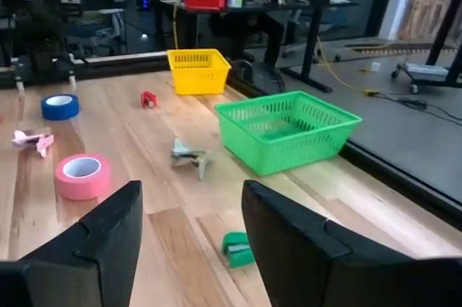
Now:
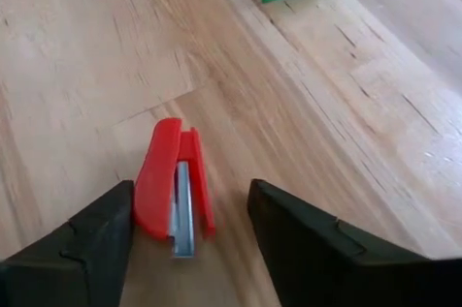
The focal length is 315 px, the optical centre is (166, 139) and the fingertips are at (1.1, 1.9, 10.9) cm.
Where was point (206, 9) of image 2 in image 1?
[197, 269]
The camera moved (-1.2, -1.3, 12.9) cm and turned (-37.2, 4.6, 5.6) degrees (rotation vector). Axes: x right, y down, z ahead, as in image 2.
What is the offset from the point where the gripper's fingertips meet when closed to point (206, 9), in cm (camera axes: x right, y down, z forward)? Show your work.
In image 1: (197, 269)
Lens distortion: too large to triangulate
Depth ~ 14.0 cm
Right of the camera = (x - centre x) * depth / focal length = (206 - 166) * 14.0 / 315 = 1.8 cm
Down from the camera = (y - centre y) * depth / focal length = (9 - 139) * 14.0 / 315 = -5.8 cm
Offset = (right, down, depth) - fingertips = (1.8, -5.8, 14.0) - (1.1, 1.9, 10.9) = (0.7, -7.7, 3.1) cm
Would the fingertips close on that exact spot? no
